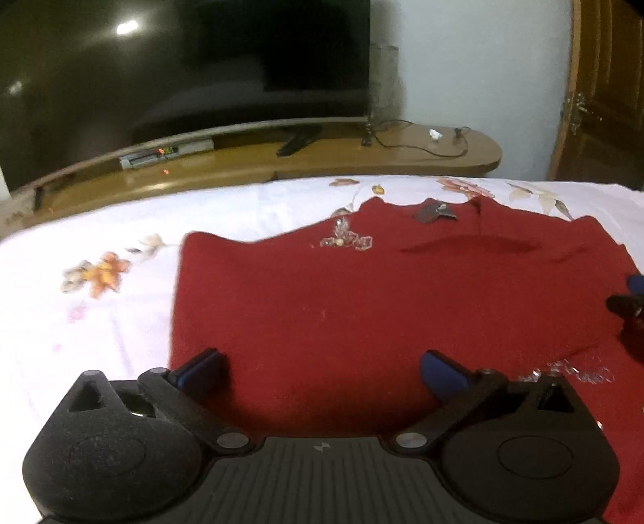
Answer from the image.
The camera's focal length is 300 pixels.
<question>Is a white floral sheet in the frame?</question>
<answer>Yes.</answer>
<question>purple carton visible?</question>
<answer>No.</answer>
<question>At which pixel can you see the dark red garment, and how far away, in centimetres? Answer "missing" if you can't see it.</question>
<answer>(x=363, y=300), 17.9 cm</answer>
